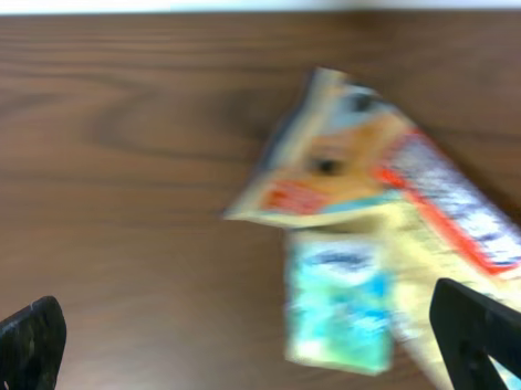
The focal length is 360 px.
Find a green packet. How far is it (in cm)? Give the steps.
Pixel: (337, 278)
Opposite edges: (339, 233), (339, 368)
Span in the image = 368 - 233 = 135 px
Physical span ~ 8.7 cm
Distance = focal length * physical span / span in the image = 360 * 8.7 / 135 = 23.2 cm
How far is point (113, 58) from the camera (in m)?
0.270
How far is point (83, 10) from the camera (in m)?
0.276
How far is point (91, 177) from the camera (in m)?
0.252
